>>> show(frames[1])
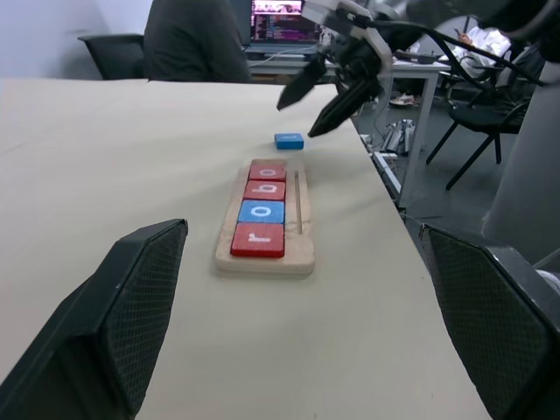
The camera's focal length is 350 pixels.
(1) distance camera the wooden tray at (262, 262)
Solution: That's 7.6 inches.
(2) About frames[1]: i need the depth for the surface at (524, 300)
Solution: Estimated at 2.4 inches.
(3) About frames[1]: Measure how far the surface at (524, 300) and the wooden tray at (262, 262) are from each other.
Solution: Roughly 5.6 inches in a straight line.
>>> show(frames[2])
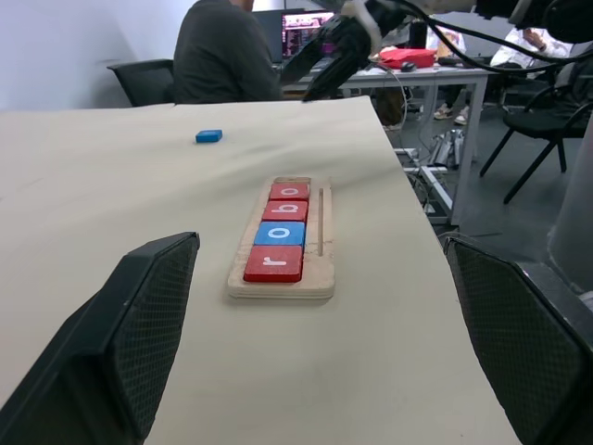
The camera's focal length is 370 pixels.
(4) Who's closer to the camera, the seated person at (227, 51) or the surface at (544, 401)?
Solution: It's the surface at (544, 401).
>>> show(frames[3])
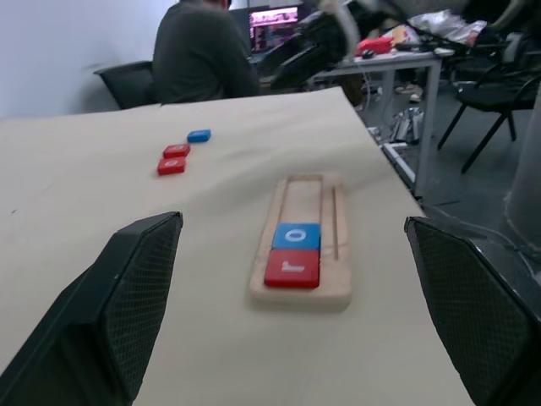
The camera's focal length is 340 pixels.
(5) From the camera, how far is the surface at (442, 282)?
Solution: Roughly 3.2 inches from the viewpoint.
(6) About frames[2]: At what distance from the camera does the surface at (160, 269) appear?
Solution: I'd estimate 2.9 inches.
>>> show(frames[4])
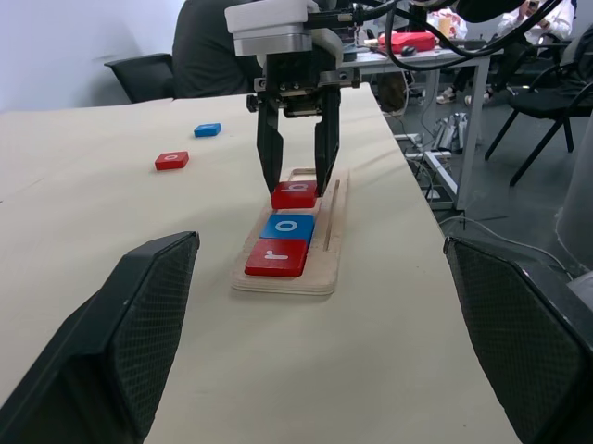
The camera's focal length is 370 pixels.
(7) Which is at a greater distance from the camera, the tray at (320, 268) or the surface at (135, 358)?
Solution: Farther: the tray at (320, 268)
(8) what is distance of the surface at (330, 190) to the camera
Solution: 10.5 inches.
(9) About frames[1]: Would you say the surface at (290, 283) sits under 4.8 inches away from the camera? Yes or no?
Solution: no
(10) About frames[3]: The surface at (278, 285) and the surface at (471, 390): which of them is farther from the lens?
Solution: The surface at (278, 285) is further away.
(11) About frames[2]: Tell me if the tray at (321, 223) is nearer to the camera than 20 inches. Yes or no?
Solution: yes
